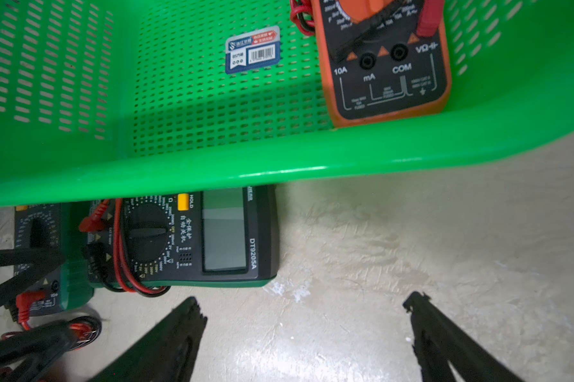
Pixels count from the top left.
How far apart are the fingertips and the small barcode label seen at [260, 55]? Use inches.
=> 7.8 inches
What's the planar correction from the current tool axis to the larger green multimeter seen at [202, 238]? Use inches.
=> 3.2 inches left and 0.9 inches down
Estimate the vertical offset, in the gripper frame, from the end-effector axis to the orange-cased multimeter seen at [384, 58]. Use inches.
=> 3.7 inches up
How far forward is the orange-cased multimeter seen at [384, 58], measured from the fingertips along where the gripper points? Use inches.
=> 3.6 inches
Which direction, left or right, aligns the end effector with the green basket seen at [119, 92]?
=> Left
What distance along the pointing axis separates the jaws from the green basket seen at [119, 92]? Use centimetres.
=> 18.7 centimetres
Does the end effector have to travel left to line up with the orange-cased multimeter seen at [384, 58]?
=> No
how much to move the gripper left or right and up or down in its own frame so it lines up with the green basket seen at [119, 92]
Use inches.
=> 7.9 inches left and 2.8 inches up
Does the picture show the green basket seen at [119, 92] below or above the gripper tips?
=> Above
